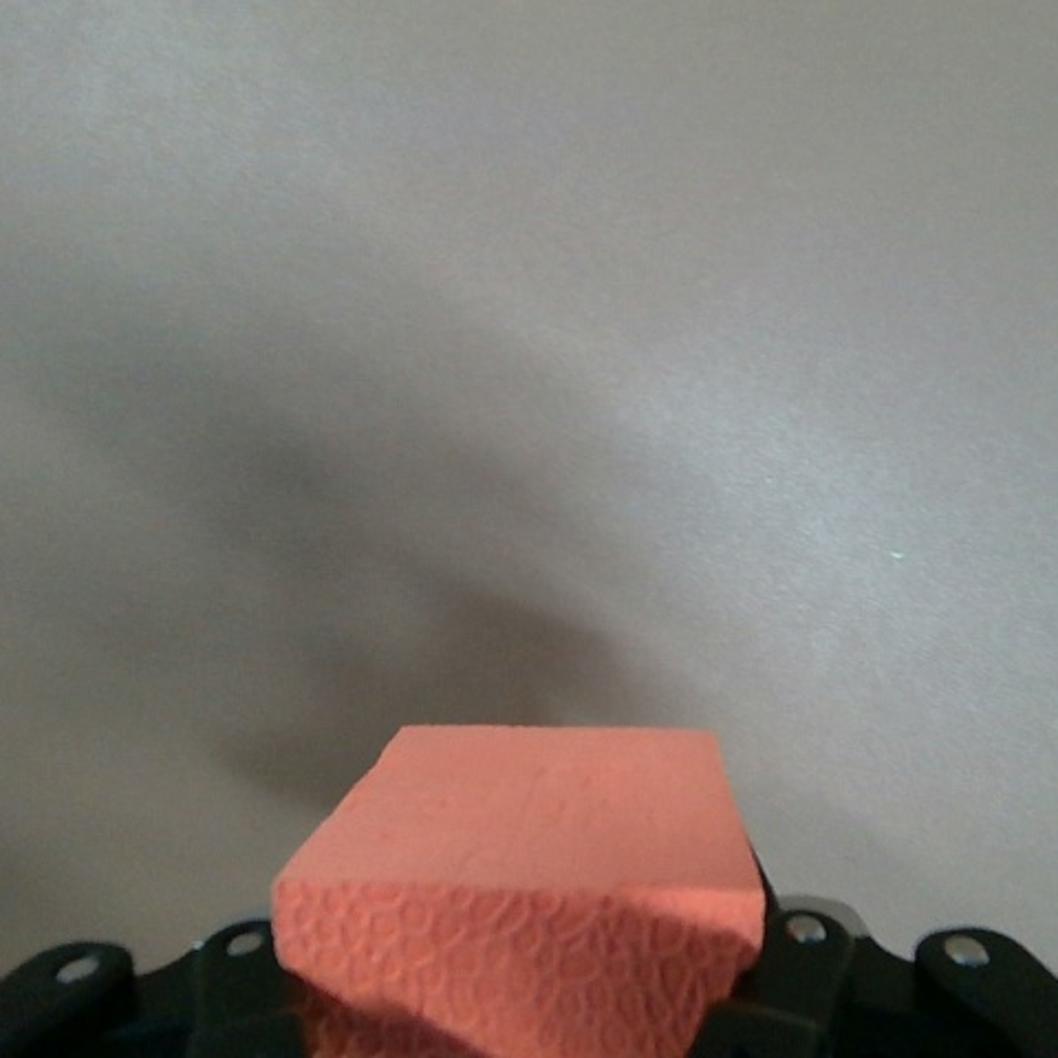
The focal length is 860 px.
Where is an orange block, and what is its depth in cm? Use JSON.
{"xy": [521, 891], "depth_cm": 9.9}
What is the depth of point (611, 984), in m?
0.100
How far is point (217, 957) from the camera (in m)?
0.109
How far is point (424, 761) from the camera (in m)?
0.141
